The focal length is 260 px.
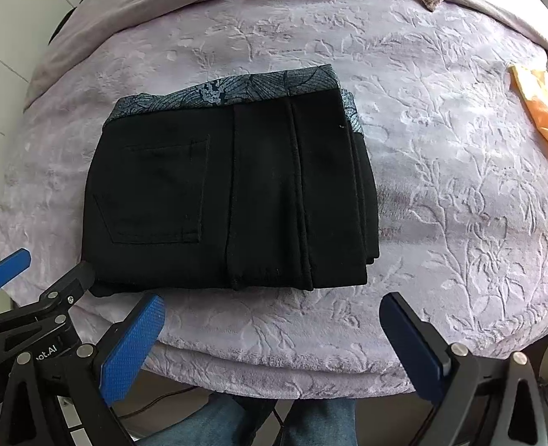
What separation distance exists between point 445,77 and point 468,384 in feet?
1.276

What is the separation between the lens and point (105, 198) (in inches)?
8.40

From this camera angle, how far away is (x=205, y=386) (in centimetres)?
22.8

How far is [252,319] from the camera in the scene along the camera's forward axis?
233 millimetres

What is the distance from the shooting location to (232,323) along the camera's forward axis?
233 mm

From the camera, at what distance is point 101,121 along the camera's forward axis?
32.3 cm

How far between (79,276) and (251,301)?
15.5 cm

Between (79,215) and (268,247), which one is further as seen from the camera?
(79,215)

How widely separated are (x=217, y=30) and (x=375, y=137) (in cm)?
29.7

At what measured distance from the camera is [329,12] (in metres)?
0.308

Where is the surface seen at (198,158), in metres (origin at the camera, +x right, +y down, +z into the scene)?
(-0.067, -0.057, 0.220)

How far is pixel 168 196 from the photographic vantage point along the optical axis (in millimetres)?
213

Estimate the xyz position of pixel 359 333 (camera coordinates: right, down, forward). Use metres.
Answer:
(0.079, 0.103, 0.216)

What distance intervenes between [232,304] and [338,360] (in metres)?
0.114

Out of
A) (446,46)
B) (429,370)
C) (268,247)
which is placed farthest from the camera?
(446,46)

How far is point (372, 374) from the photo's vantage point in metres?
0.207

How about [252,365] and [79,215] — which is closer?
[252,365]

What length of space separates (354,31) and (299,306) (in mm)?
381

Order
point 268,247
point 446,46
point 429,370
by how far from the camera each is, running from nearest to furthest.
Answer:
point 429,370, point 268,247, point 446,46

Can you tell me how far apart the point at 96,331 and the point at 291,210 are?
0.296 m

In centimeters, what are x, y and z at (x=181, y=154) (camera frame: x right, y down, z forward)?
(-8.5, -6.2, 22.1)

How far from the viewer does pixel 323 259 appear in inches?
7.26

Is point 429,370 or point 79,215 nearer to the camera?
point 429,370
